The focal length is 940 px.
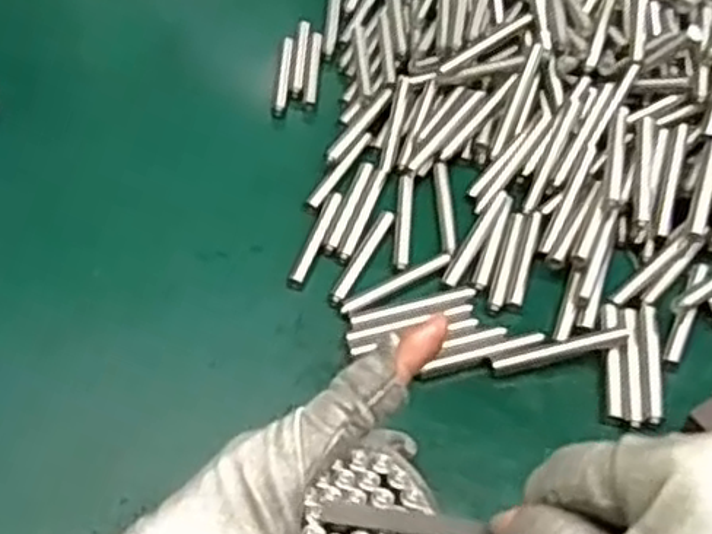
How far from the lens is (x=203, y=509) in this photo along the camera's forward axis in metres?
0.298

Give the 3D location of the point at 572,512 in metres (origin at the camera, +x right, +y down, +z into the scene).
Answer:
(0.061, 0.071, 0.275)

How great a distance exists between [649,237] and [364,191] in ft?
0.443

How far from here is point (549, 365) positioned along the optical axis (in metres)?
0.417

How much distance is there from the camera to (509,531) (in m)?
0.285

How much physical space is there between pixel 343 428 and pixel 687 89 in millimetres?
278

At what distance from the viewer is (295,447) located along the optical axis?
0.306m

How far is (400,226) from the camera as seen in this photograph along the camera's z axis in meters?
0.457

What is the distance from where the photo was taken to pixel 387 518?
0.992 ft

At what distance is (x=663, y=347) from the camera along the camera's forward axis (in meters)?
0.418

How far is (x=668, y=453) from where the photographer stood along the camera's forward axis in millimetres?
258

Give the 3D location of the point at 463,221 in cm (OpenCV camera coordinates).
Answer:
(4.9, -2.1, 46.1)

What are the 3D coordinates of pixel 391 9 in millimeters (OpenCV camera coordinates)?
(18, -149, 562)

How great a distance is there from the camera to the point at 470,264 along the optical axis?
1.454 feet
